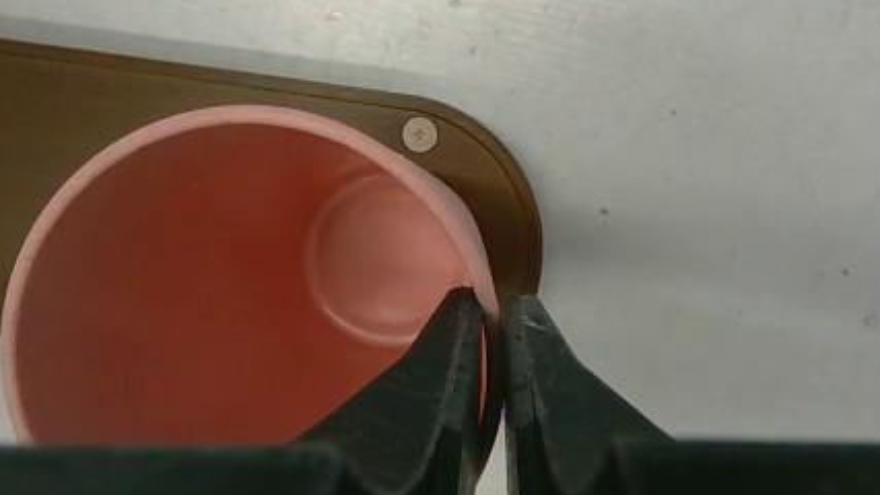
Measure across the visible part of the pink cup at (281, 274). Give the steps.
True size ~ 8.2 cm
Edges: (13, 274), (489, 274)
Apparent size = 489 - 13 = 476 px
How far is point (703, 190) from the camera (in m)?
0.282
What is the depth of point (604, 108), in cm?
28.1
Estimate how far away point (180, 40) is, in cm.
28.6
